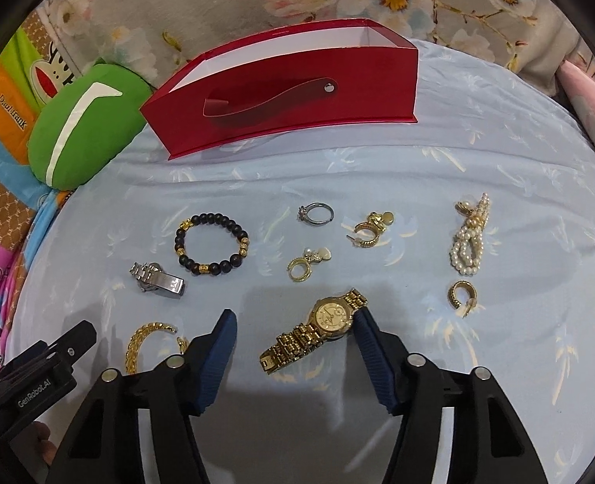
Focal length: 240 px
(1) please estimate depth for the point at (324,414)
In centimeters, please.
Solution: 9.5
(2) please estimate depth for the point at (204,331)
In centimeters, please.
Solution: 13.3
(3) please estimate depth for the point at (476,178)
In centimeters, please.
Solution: 16.4
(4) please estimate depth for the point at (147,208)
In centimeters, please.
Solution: 22.7
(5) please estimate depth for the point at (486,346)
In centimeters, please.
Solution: 9.3
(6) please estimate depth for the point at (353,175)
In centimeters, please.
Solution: 18.7
